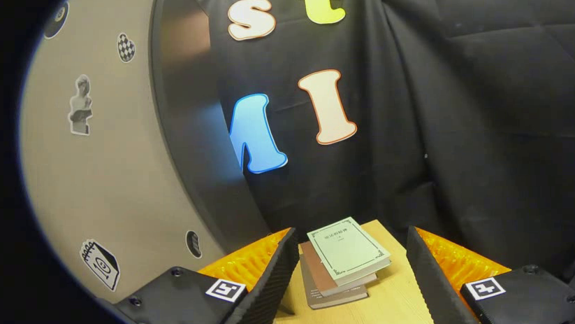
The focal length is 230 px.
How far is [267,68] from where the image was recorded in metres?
0.74

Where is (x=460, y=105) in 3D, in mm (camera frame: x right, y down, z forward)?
(549, -204, 534)

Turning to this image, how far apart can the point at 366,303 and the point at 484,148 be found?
654mm

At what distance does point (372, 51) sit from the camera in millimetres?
696

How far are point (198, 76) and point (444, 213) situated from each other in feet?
3.23

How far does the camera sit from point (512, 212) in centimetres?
44.3

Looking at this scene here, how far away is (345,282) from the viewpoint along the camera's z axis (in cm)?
49.2

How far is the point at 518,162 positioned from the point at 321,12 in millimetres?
980

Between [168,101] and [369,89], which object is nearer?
[168,101]

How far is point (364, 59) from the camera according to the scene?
2.417 feet

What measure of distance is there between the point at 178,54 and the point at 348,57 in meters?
0.65

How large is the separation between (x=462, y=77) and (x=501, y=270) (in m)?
0.72

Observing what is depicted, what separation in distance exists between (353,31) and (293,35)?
0.806 feet

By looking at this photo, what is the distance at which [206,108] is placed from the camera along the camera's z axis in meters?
0.47

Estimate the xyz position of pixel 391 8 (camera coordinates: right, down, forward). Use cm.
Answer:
(36.6, -70.0, 61.4)

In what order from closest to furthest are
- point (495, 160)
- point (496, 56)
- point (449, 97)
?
point (496, 56), point (495, 160), point (449, 97)

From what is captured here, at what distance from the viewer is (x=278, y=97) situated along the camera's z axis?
76.7 cm

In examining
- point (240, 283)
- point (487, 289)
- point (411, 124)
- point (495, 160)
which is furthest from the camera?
point (411, 124)

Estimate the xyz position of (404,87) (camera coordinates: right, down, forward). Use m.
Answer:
(0.419, -0.312, 0.687)

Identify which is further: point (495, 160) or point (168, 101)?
point (495, 160)

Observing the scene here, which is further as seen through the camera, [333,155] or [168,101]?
[333,155]

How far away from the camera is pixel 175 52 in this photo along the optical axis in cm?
32.0

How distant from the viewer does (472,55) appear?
42.4 centimetres
